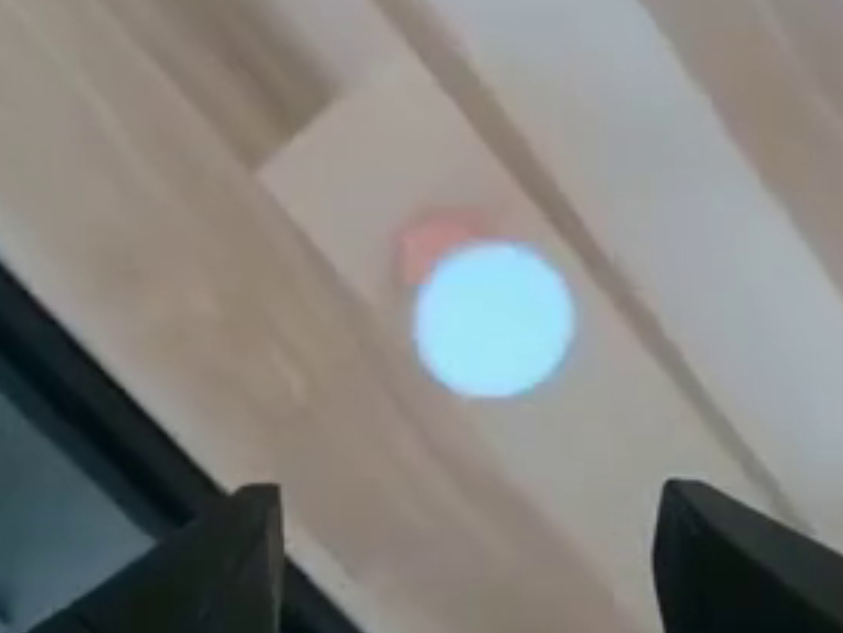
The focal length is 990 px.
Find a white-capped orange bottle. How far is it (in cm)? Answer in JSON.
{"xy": [496, 313], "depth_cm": 16.3}
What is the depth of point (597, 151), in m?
0.219
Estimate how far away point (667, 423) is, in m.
0.237
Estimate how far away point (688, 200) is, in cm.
22.4
